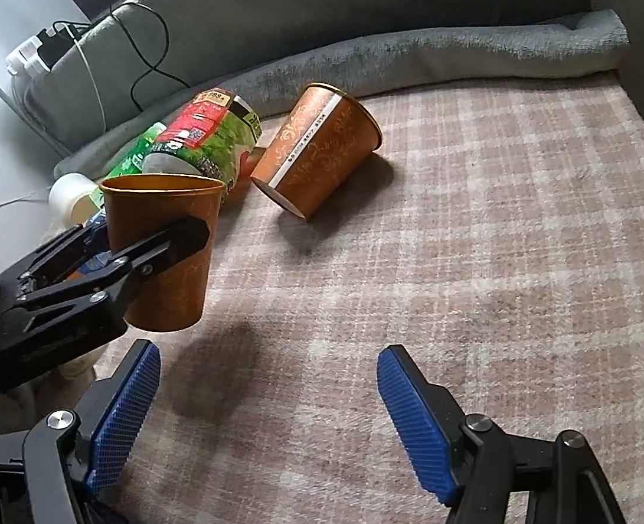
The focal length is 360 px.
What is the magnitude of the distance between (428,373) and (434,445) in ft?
0.340

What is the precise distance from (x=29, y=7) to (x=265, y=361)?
84.7cm

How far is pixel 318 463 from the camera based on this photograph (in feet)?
0.554

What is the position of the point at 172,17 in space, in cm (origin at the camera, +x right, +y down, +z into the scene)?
(-15.6, -27.6, 31.5)

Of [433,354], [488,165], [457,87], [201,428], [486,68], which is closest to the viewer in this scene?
[433,354]

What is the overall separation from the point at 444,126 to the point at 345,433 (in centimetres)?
23.4

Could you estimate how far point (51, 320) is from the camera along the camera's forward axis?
114 mm

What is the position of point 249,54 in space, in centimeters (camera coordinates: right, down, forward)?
(-7.4, -23.3, 35.5)

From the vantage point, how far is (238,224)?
0.298m

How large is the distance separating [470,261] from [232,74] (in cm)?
33.7

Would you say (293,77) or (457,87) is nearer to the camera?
(457,87)

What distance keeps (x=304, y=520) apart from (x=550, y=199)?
0.766 feet

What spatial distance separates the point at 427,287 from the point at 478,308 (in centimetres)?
3.3

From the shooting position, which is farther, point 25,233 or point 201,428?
point 25,233

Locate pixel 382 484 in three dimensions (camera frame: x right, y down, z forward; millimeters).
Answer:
(33, 107, 152)

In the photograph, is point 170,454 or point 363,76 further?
point 363,76

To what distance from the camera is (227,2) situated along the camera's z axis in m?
0.298

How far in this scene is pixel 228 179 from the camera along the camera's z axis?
29.0 cm

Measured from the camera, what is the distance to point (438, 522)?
131 mm

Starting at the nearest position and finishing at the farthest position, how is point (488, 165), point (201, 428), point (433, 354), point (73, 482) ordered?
point (73, 482) < point (433, 354) < point (201, 428) < point (488, 165)

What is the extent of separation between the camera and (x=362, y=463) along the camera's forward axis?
6.33 inches

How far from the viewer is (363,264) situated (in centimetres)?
23.0

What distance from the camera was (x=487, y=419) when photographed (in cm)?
7.8
